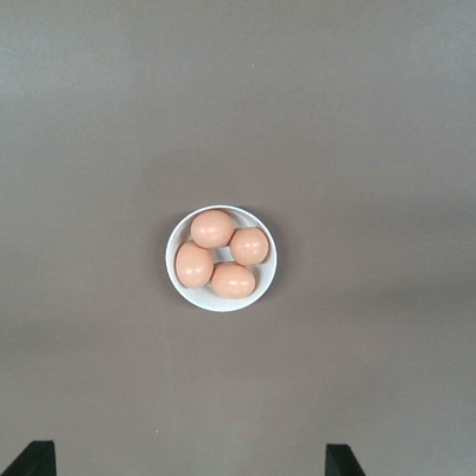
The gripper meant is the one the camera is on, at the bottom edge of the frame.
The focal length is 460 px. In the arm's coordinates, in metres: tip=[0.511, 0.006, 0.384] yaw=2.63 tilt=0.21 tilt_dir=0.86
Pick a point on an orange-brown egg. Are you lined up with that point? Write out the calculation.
Orange-brown egg: at (234, 281)
Where the gripper would land: (224, 240)
Error right in the image ~ 0.009 m
Error up in the image ~ -0.045 m
Image right, in the arm's axes = (cos(yaw), sin(yaw)) = (cos(2.63), sin(2.63)) = (-0.872, 0.490)
Image up, in the arm's axes = (-sin(yaw), cos(yaw)) = (-0.490, -0.872)
Move = error right * image right + error up * image up = 0.009 * (-0.872, 0.490) + (-0.045) * (-0.490, -0.872) = (0.014, 0.044) m
Goal = tip + move = (0.511, 0.006) + (0.014, 0.044) = (0.525, 0.050) m
Distance to move = sqrt(0.014**2 + 0.044**2) = 0.046 m
Lined up (within 0.02 m)? 0.046 >= 0.02, so no
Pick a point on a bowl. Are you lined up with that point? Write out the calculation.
Bowl: at (202, 297)
Where the gripper would land: (224, 240)
Error right in the image ~ -0.026 m
Error up in the image ~ -0.068 m
Image right, in the arm's axes = (cos(yaw), sin(yaw)) = (cos(2.63), sin(2.63)) = (-0.872, 0.490)
Image up, in the arm's axes = (-sin(yaw), cos(yaw)) = (-0.490, -0.872)
Move = error right * image right + error up * image up = -0.026 * (-0.872, 0.490) + (-0.068) * (-0.490, -0.872) = (0.056, 0.047) m
Goal = tip + move = (0.511, 0.006) + (0.056, 0.047) = (0.567, 0.053) m
Distance to move = sqrt(0.056**2 + 0.047**2) = 0.073 m
Lined up (within 0.02 m)? 0.073 >= 0.02, so no
